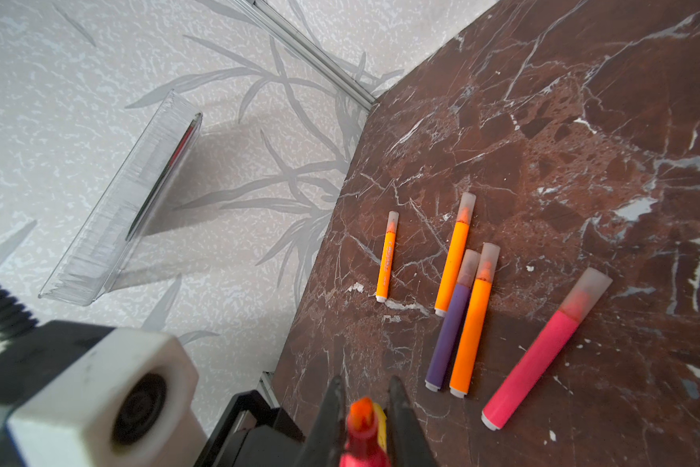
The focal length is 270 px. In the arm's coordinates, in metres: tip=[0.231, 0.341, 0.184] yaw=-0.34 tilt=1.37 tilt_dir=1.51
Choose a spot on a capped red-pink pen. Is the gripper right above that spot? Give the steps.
Capped red-pink pen: at (539, 353)
Spot straight below the gripper: (576, 438)
Error right in the picture ~ 0.005 m, ignoring height (the point only appears left of the landing spot because of the viewpoint)
Error up in the picture ~ 0.046 m
Picture right, in the arm's axes = (cos(yaw), sin(yaw)) = (cos(-0.34), sin(-0.34)) = (0.943, -0.333)
Picture up, in the arm's axes = (-sin(yaw), cos(yaw)) = (0.333, 0.943)
Move = error right * picture right + error up * picture up = 0.005 * (0.943, -0.333) + 0.046 * (0.333, 0.943) = (0.020, 0.042) m
Goal = tip + move = (0.231, 0.341) + (0.020, 0.042) = (0.251, 0.383) m
Distance to move = sqrt(0.020**2 + 0.042**2) = 0.047 m
Lined up (within 0.02 m)? 0.047 >= 0.02, so no
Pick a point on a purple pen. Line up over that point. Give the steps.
Purple pen: at (448, 332)
Spot straight below the gripper: (576, 438)
Error right in the picture ~ -0.065 m
Error up in the picture ~ 0.086 m
Picture right, in the arm's axes = (cos(yaw), sin(yaw)) = (cos(-0.34), sin(-0.34)) = (0.943, -0.333)
Picture up, in the arm's axes = (-sin(yaw), cos(yaw)) = (0.333, 0.943)
Move = error right * picture right + error up * picture up = -0.065 * (0.943, -0.333) + 0.086 * (0.333, 0.943) = (-0.033, 0.103) m
Goal = tip + move = (0.231, 0.341) + (-0.033, 0.103) = (0.198, 0.444) m
Distance to move = sqrt((-0.033)**2 + 0.103**2) = 0.108 m
Lined up before the move (within 0.02 m)? 0.108 >= 0.02, so no
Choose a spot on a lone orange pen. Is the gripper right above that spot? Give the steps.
Lone orange pen: at (387, 259)
Spot straight below the gripper: (576, 438)
Error right in the picture ~ -0.137 m
Error up in the picture ~ 0.216 m
Picture right, in the arm's axes = (cos(yaw), sin(yaw)) = (cos(-0.34), sin(-0.34)) = (0.943, -0.333)
Picture up, in the arm's axes = (-sin(yaw), cos(yaw)) = (0.333, 0.943)
Move = error right * picture right + error up * picture up = -0.137 * (0.943, -0.333) + 0.216 * (0.333, 0.943) = (-0.057, 0.249) m
Goal = tip + move = (0.231, 0.341) + (-0.057, 0.249) = (0.174, 0.590) m
Distance to move = sqrt((-0.057)**2 + 0.249**2) = 0.255 m
Lined up (within 0.02 m)? 0.255 >= 0.02, so no
